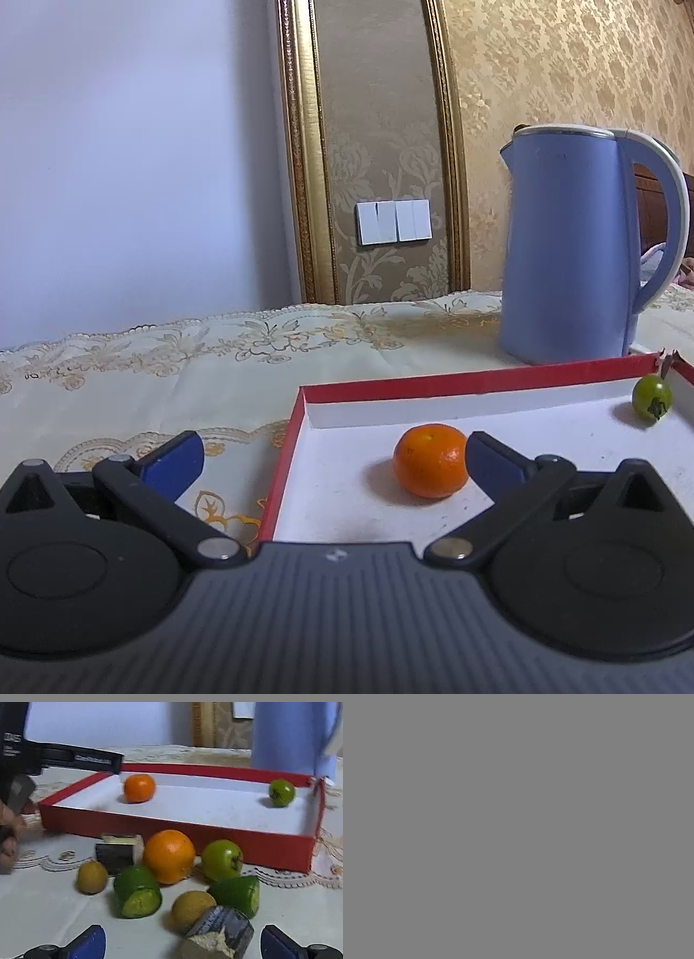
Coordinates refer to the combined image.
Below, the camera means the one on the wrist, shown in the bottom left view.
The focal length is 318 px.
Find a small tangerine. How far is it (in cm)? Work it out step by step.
Pixel: (139, 788)
Endpoints: (122, 788), (156, 788)
Size in the image = 156 - 122 = 34 px
Physical size ≈ 4.5 cm
Distance from the camera = focal length · physical size / size in the image = 318 · 4.5 / 34 = 42.1 cm
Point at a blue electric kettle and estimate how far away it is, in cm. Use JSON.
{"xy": [297, 708], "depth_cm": 41.0}
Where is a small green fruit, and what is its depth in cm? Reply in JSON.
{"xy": [281, 792], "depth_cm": 37.1}
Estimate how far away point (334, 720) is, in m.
0.411
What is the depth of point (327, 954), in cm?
8.6
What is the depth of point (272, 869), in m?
0.273
